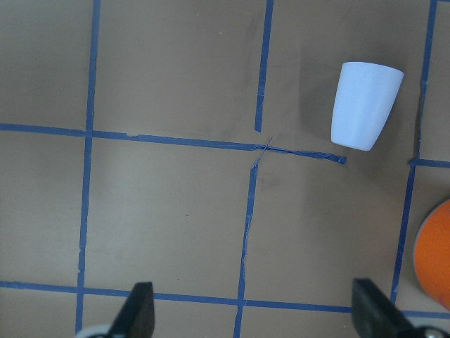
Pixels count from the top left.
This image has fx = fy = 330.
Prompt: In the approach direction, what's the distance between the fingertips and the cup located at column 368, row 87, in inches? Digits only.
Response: 10.5

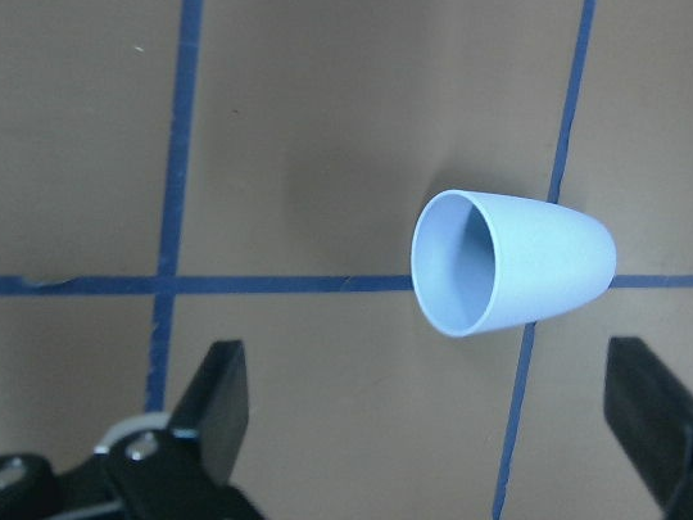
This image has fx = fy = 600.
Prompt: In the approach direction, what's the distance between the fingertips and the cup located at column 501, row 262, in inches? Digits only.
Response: 5.5

